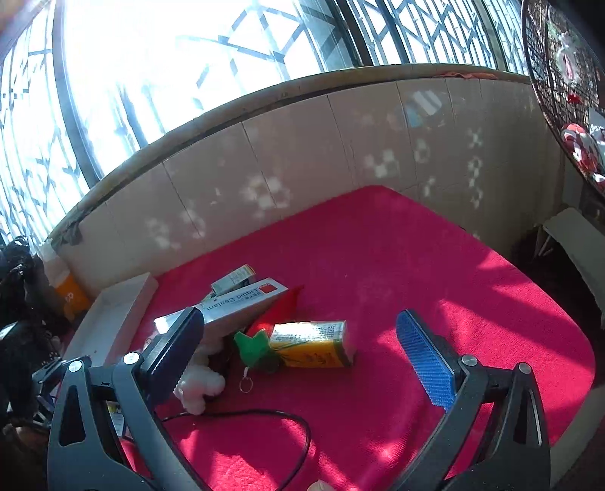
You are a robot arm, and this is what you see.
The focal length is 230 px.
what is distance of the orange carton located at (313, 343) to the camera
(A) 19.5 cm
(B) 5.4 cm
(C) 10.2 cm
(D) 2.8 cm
A
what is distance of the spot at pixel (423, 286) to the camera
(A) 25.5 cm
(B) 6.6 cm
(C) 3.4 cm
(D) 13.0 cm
A
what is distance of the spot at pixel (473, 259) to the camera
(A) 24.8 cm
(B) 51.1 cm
A
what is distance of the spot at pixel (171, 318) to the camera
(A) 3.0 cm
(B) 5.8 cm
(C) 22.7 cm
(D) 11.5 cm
C
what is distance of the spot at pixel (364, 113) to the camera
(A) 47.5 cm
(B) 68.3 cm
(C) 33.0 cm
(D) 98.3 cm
A
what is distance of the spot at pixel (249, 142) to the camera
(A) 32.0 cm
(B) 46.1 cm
B
